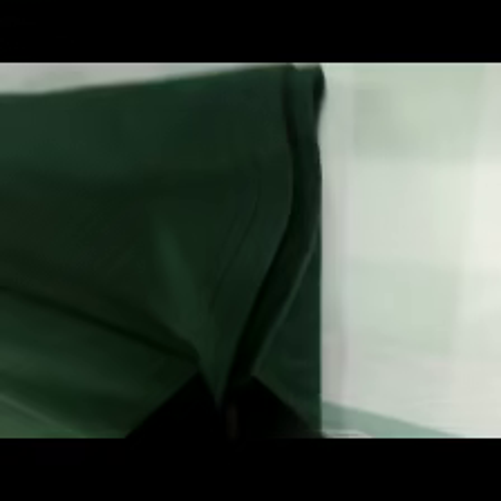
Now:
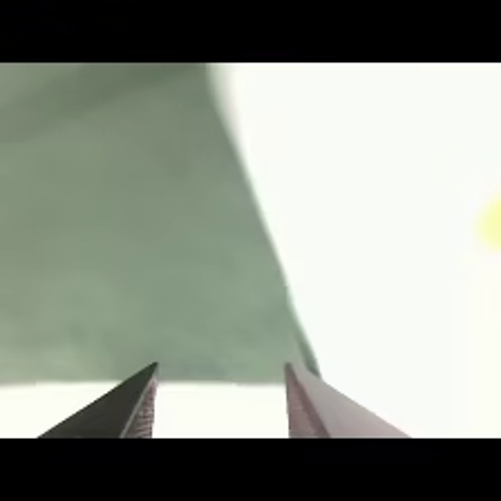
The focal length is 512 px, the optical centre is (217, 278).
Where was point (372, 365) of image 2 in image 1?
out of view
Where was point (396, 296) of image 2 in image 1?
out of view
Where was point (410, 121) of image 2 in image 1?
out of view
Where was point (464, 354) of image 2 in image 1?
out of view
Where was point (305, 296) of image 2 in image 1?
out of view
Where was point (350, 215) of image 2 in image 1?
out of view
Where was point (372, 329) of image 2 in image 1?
out of view
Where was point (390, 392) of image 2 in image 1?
out of view
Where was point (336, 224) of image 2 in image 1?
out of view
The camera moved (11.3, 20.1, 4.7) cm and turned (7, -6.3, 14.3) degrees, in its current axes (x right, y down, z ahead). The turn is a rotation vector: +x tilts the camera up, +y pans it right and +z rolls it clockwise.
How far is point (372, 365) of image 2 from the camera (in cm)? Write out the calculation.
In image 1: out of view, so can't triangulate
Estimated depth ≈ 26.6 cm
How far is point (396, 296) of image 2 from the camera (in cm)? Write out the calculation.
In image 1: out of view, so can't triangulate
Estimated depth ≈ 23.9 cm
